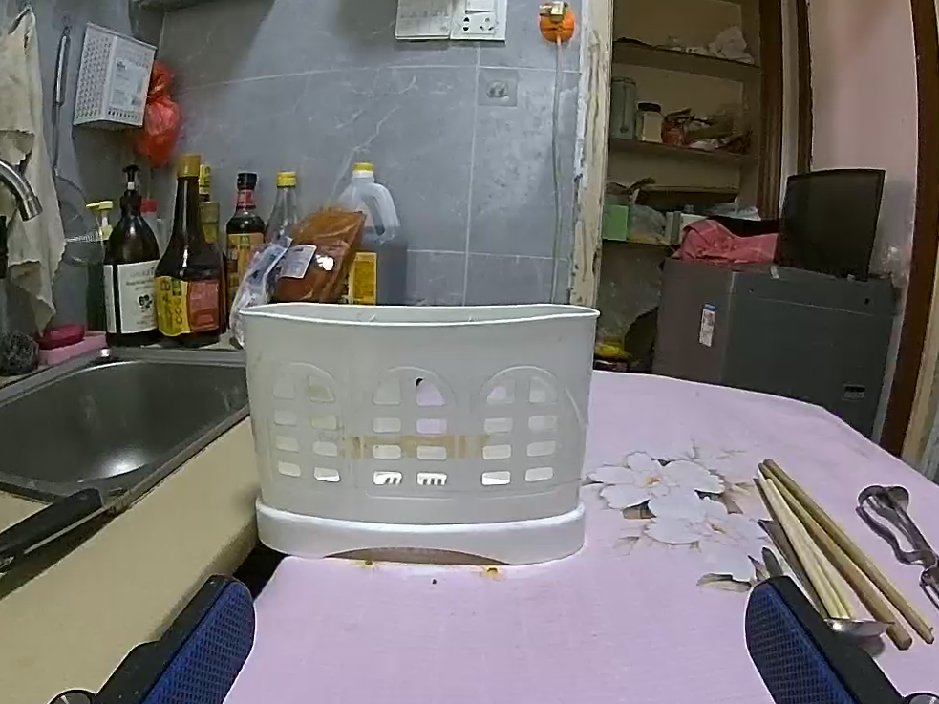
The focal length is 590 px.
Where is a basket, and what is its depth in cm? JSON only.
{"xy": [420, 430], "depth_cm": 28.3}
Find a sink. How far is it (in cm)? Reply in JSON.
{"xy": [100, 420], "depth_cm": 64.8}
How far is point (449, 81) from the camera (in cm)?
79.8
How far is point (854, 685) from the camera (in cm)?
6.9
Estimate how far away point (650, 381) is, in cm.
65.1
